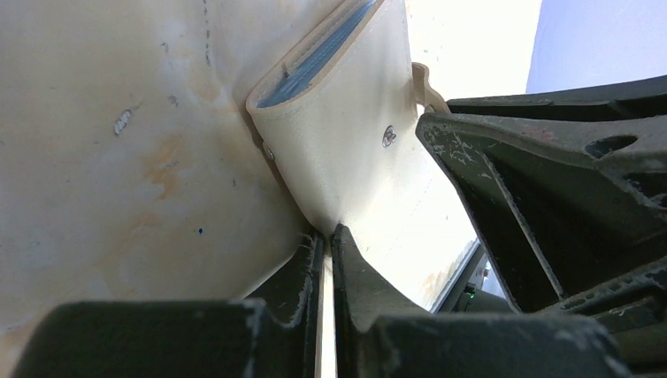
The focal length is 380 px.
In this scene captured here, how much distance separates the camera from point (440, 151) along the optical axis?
140 mm

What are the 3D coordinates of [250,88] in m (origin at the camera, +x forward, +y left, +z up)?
(0.108, 0.024, 0.029)

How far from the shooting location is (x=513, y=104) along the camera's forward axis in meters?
0.126

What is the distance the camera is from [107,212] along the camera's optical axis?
0.082 m

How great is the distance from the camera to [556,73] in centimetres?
53.7

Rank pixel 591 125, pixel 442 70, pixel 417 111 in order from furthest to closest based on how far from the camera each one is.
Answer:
pixel 442 70
pixel 417 111
pixel 591 125

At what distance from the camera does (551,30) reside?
1.700ft

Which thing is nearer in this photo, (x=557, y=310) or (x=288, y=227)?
(x=557, y=310)

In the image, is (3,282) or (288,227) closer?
(3,282)

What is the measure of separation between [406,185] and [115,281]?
13.3 centimetres

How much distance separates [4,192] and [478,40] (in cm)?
28.9

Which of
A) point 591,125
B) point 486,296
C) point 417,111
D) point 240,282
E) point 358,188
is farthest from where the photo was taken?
point 486,296

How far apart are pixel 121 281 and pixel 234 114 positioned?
0.051 meters

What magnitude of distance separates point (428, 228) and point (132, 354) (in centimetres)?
26.4

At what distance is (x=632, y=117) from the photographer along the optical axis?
0.098 metres

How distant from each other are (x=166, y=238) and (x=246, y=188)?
0.093 ft

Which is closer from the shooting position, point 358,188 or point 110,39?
point 110,39

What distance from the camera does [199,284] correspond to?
0.109m

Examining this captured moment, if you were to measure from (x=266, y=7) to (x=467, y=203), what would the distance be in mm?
94

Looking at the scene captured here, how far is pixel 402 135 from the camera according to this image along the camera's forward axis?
0.535 feet

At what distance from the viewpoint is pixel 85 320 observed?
1.25 inches

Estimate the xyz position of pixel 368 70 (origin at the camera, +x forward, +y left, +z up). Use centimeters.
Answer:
(12.2, -1.1, 3.8)

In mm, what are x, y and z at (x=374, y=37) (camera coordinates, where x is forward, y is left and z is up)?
(119, -13, 47)
